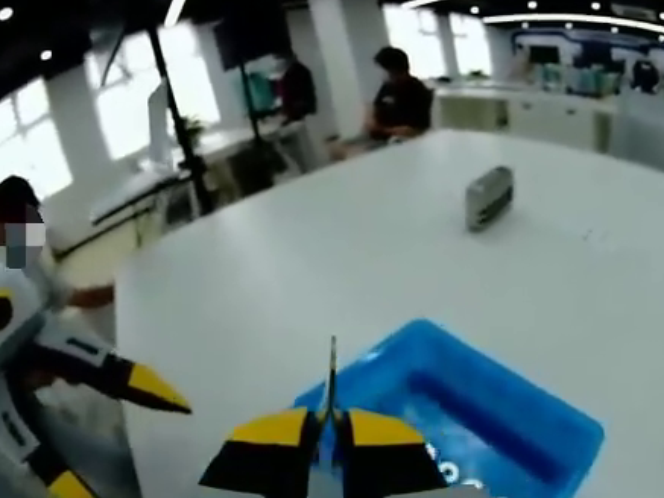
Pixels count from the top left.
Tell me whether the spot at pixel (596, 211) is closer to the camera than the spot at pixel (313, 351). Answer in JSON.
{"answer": false}
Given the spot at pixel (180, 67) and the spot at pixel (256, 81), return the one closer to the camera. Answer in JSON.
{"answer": "spot at pixel (256, 81)"}
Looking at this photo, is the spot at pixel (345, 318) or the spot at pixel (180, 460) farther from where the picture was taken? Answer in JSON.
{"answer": "spot at pixel (345, 318)"}
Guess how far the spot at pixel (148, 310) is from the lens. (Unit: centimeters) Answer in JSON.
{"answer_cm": 41}
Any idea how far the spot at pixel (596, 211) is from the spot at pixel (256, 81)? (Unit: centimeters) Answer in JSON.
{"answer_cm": 186}
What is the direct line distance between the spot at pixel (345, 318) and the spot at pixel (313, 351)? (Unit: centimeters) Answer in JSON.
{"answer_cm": 5}
